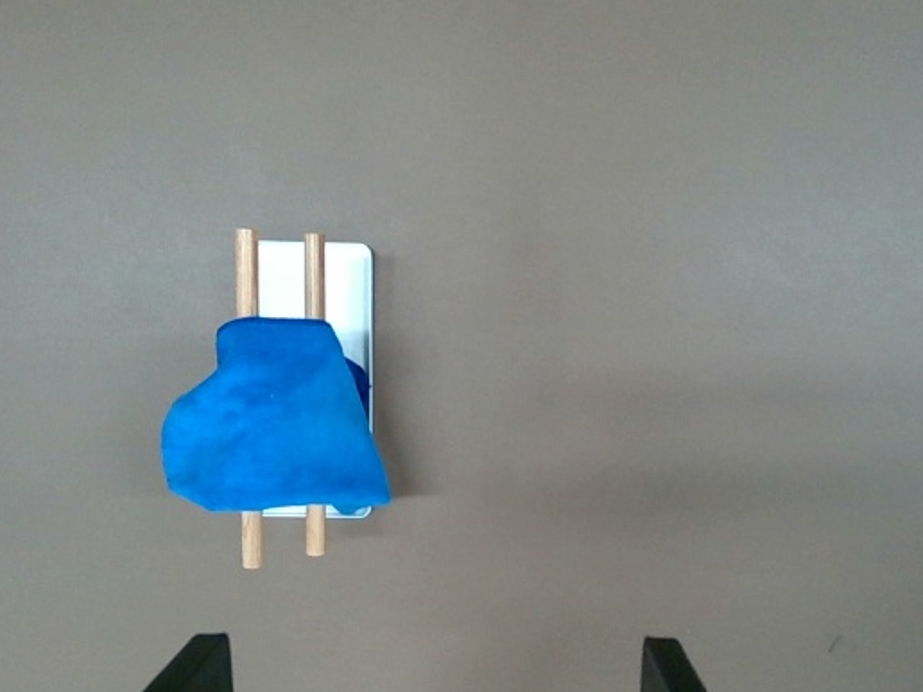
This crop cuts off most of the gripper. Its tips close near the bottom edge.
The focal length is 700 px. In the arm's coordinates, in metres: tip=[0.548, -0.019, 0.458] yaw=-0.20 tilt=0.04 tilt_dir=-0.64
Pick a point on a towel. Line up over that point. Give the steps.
Towel: pixel (269, 441)
Going straight down, the gripper lands at: (451, 431)
Offset right in the picture: about -0.123 m
Offset up in the picture: about 0.015 m
Picture right, in the arm's axes = (cos(yaw), sin(yaw)) = (cos(-0.20), sin(-0.20)) = (0.980, -0.199)
Picture up, in the arm's axes = (-sin(yaw), cos(yaw)) = (0.199, 0.980)
Move = offset right * picture right + offset up * picture up = -0.123 * (0.980, -0.199) + 0.015 * (0.199, 0.980) = (-0.118, 0.039) m
Goal = tip + move = (0.548, -0.019) + (-0.118, 0.039) = (0.430, 0.020) m
Distance to move = sqrt((-0.118)^2 + 0.039^2) = 0.124 m
Lined up already (within 0.02 m)? 0.124 >= 0.02, so no
